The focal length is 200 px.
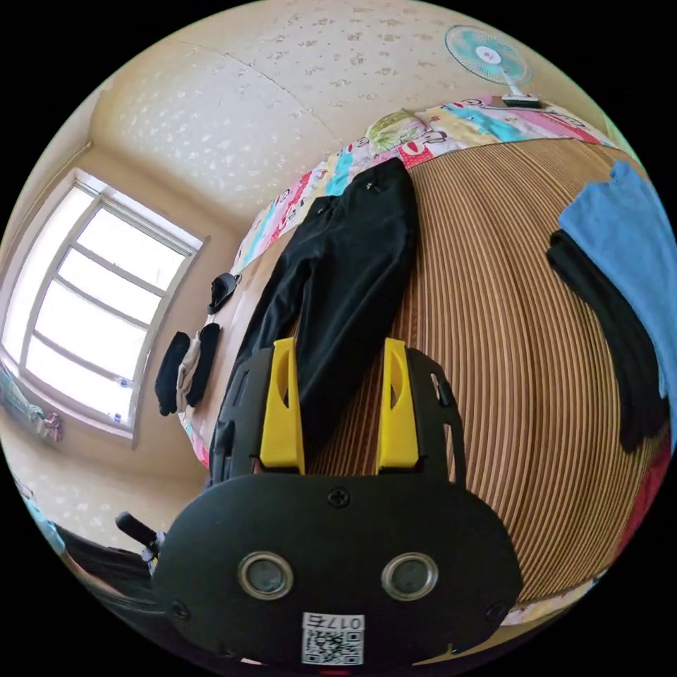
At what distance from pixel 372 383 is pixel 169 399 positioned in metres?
0.75

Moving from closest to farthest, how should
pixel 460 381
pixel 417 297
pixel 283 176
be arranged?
pixel 460 381, pixel 417 297, pixel 283 176

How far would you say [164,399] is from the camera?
1.767 feet

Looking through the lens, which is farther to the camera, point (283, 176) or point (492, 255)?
point (283, 176)

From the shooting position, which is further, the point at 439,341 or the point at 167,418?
the point at 167,418

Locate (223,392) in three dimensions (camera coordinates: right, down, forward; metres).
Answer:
(-0.340, 0.133, 0.509)

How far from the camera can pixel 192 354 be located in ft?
1.96

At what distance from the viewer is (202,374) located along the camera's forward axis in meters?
0.61

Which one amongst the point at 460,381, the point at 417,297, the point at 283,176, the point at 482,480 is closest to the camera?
the point at 482,480

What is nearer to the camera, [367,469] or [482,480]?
[482,480]

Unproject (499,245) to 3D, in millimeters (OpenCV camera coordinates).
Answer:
(191, -121, 173)

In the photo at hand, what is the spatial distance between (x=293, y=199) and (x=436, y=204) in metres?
0.87

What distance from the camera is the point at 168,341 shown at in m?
1.11

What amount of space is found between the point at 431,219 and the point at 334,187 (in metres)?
0.50

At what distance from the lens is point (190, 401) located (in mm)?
605

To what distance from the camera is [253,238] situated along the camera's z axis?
99.2cm

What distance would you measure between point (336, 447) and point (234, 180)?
169.9 cm

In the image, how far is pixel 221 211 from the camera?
4.113 feet

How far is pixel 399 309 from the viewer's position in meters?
0.24

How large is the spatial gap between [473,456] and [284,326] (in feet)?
1.19

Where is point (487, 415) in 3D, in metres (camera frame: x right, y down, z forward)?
(0.127, 0.059, 0.137)

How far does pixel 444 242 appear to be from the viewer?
229 mm

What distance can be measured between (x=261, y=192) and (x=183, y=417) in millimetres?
1490
